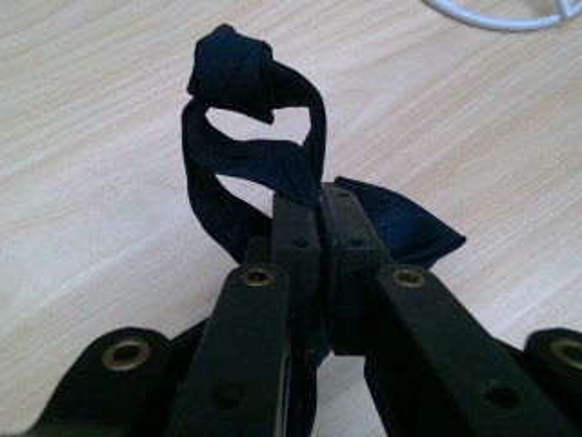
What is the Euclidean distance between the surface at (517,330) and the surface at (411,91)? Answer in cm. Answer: 12.8 cm
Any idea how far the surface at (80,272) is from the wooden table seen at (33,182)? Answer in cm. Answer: 5.1 cm
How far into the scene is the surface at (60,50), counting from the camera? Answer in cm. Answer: 20.6 cm
